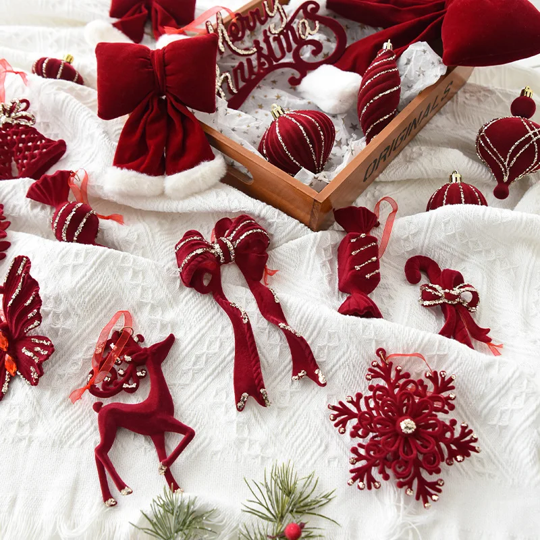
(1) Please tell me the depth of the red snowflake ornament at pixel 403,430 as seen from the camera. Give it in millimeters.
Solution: 497 millimeters.
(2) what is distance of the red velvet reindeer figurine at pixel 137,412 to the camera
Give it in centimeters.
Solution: 51.4 centimeters.
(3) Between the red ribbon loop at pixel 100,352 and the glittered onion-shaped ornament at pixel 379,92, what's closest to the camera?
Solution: The red ribbon loop.
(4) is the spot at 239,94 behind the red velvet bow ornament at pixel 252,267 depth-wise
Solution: Yes.
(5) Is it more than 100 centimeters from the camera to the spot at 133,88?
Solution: No.
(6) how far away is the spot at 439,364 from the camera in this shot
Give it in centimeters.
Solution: 54.1 centimeters.
